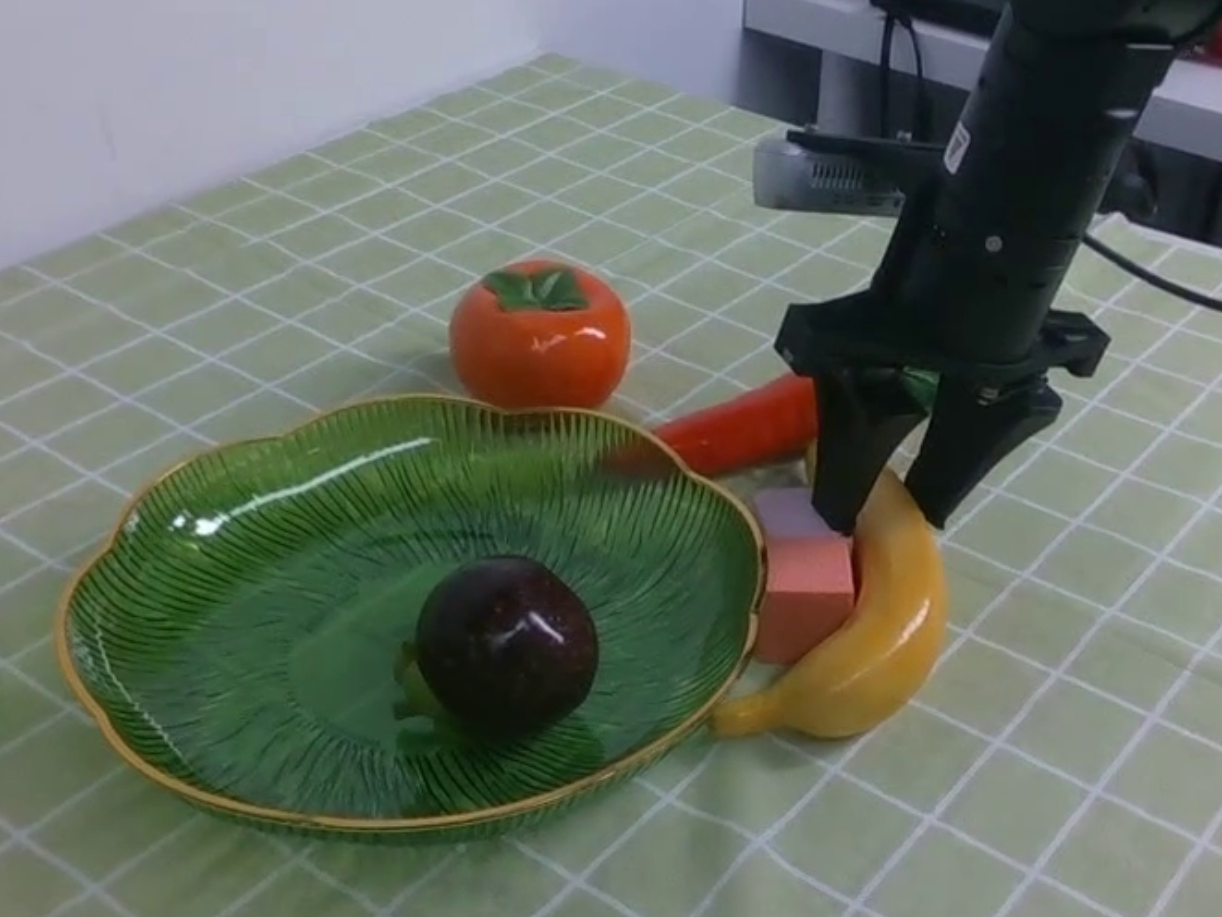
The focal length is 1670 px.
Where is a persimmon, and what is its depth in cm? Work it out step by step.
Pixel: (540, 317)
Endpoints: (450, 333), (631, 333)
Apparent size = 631 - 450 = 181 px
Physical size ≈ 7.4 cm
Distance from the camera = focal length * physical size / apparent size = 1670 * 7.4 / 181 = 68.3 cm
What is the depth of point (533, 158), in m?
0.916
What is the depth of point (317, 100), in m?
0.897
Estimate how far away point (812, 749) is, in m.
0.551
